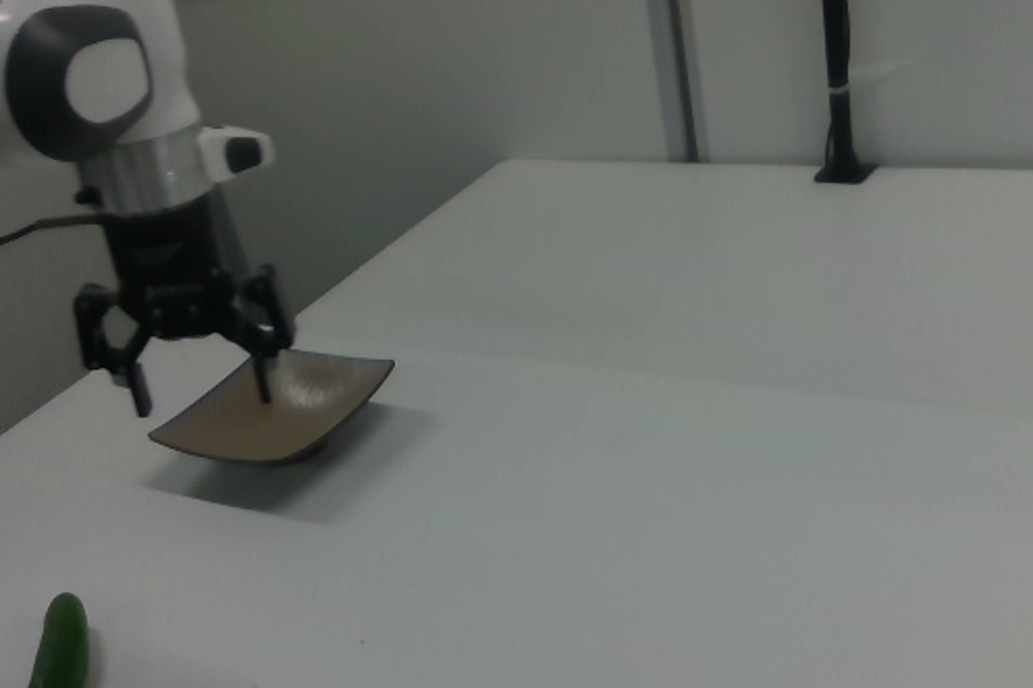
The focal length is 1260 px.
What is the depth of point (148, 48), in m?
0.81
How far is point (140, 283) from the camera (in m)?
0.88
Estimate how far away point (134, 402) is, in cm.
95.5
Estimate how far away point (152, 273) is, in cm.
87.7
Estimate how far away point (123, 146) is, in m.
0.83
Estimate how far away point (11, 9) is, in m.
0.73
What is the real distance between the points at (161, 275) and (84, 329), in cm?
8.8
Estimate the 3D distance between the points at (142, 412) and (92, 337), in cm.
6.9
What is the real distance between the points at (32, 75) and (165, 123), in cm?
12.2
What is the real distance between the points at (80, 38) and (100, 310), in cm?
24.0
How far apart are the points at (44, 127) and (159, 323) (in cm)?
20.9
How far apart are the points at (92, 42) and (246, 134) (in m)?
0.17
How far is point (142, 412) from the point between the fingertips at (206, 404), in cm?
4.7
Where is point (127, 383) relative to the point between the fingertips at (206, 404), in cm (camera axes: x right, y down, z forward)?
-5.3, -1.5, -2.3
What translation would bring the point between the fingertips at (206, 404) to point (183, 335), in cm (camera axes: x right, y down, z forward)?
-0.4, -5.0, -4.2
